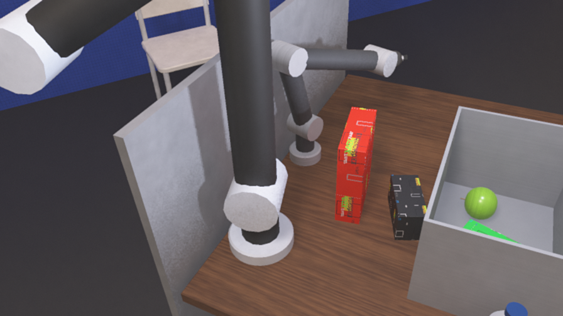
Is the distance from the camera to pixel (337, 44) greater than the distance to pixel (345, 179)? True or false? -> true
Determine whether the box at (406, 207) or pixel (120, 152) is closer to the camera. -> pixel (120, 152)
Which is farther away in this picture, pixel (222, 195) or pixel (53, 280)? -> pixel (53, 280)
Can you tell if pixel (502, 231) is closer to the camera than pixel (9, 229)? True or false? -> true
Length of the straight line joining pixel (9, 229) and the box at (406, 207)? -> 193.4 cm
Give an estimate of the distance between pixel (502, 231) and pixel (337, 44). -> 76.0 cm
